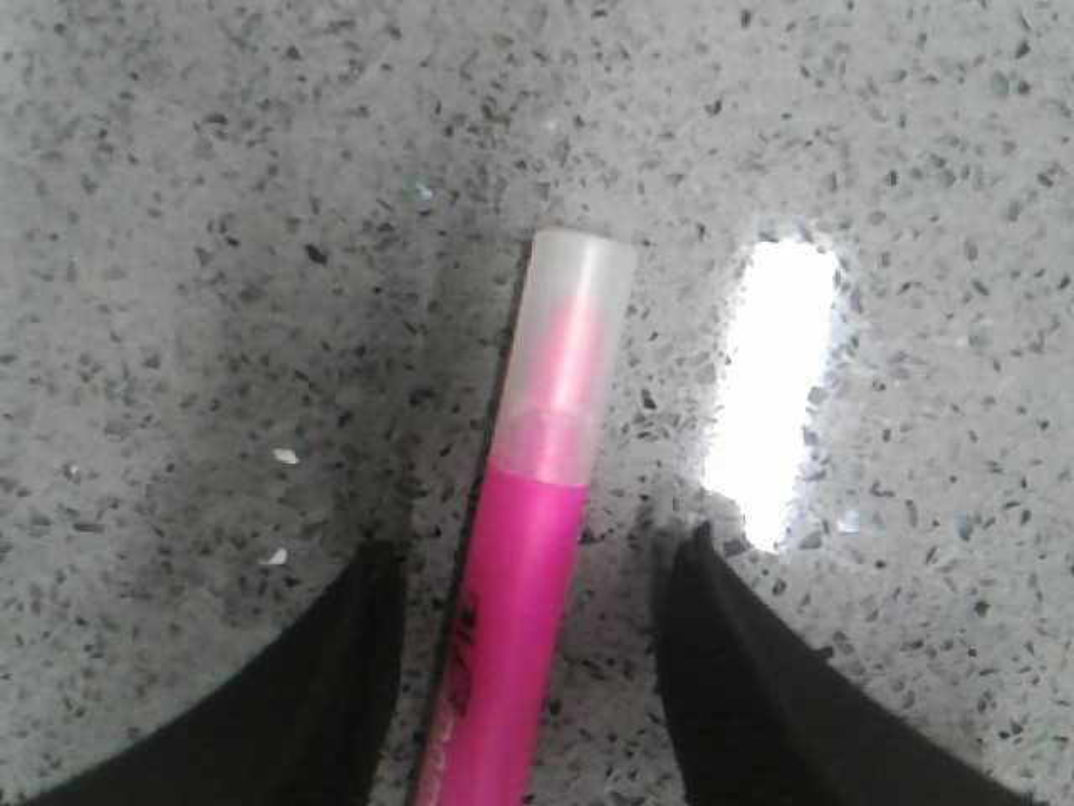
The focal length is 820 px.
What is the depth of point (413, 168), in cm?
13.0
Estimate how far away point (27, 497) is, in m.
0.134
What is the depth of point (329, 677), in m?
0.079
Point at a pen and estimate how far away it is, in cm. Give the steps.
Position in the image: (534, 570)
Edge pixels: (475, 514), (577, 535)
Span in the image = √((577 − 475)² + (535 − 514)²) = 104 px
Real span ≈ 1.5 cm
Depth = focal length × real span / span in the image = 820 × 1.5 / 104 = 11.8 cm
